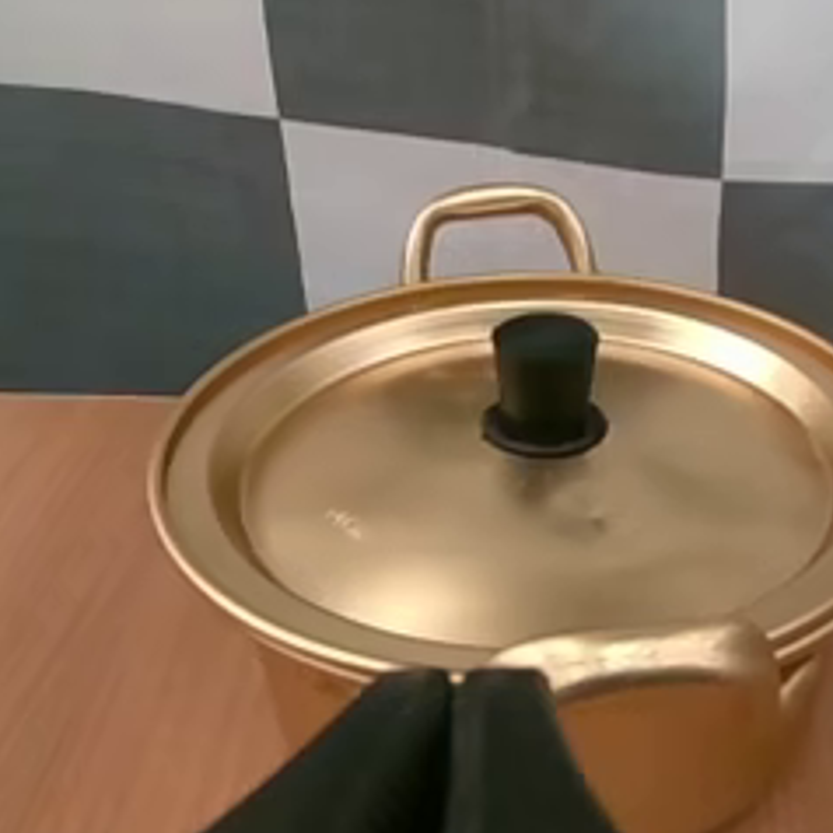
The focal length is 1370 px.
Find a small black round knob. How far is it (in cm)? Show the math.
Pixel: (544, 390)
Opposite edges: (546, 313), (546, 456)
Apparent size = 456 − 313 = 143 px
Actual size ≈ 3.3 cm
Depth = focal length × actual size / apparent size = 1370 × 3.3 / 143 = 31.6 cm
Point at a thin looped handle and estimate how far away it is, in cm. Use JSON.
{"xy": [502, 204], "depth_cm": 40.0}
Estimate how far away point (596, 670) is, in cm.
24.9
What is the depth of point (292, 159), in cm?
48.4
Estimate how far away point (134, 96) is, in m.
0.487
